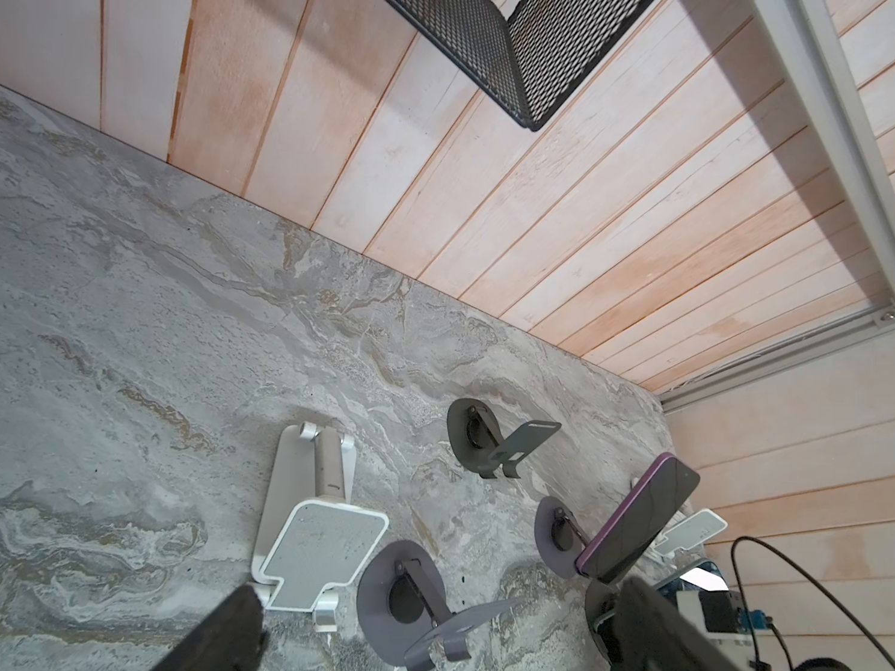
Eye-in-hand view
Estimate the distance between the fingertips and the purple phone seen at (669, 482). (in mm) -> 393 mm
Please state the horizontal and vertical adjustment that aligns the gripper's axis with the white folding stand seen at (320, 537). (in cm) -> 7.3 cm to the left, 11.7 cm down
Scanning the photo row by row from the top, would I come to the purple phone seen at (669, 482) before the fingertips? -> yes
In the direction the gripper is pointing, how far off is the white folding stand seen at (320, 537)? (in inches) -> 5.0 in
